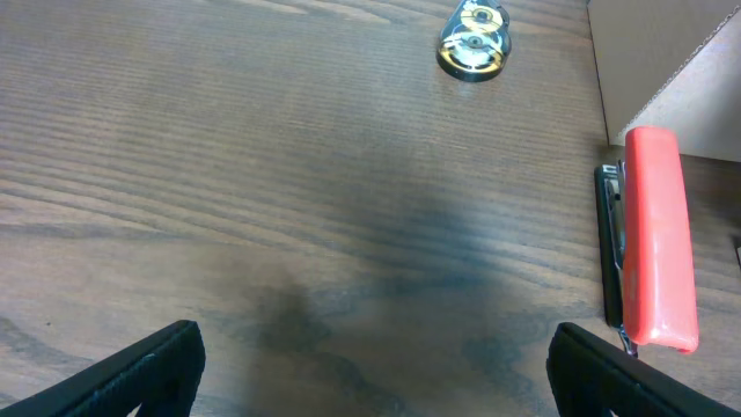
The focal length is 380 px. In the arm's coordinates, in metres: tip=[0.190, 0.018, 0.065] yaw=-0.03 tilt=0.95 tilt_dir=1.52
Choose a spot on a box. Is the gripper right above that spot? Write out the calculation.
Box: pixel (667, 41)
Spot straight below the gripper: (366, 370)
Gap right in the image ≈ 0.145 m
Gap up in the image ≈ 0.144 m
Image right, in the arm's axes = (cos(yaw), sin(yaw)) = (cos(-0.03), sin(-0.03)) = (1.000, -0.030)
Image up, in the arm's axes = (-sin(yaw), cos(yaw)) = (0.030, 1.000)
Move = gap right × image right + gap up × image up = 0.145 × (1.000, -0.030) + 0.144 × (0.030, 1.000) = (0.149, 0.140) m
Goal = tip + move = (0.190, 0.018) + (0.149, 0.140) = (0.339, 0.158) m
Length of the move = √(0.149² + 0.140²) = 0.204 m
Lined up (within 0.02 m)? 0.204 ≥ 0.02, so no
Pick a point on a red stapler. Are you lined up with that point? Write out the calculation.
Red stapler: pixel (642, 202)
Spot straight below the gripper: (366, 370)
Gap right in the image ≈ 0.120 m
Gap up in the image ≈ 0.066 m
Image right, in the arm's axes = (cos(yaw), sin(yaw)) = (cos(-0.03), sin(-0.03)) = (1.000, -0.030)
Image up, in the arm's axes = (-sin(yaw), cos(yaw)) = (0.030, 1.000)
Move = gap right × image right + gap up × image up = 0.120 × (1.000, -0.030) + 0.066 × (0.030, 1.000) = (0.122, 0.062) m
Goal = tip + move = (0.190, 0.018) + (0.122, 0.062) = (0.312, 0.080) m
Length of the move = √(0.122² + 0.062²) = 0.137 m
Lined up (within 0.02 m)? 0.137 ≥ 0.02, so no
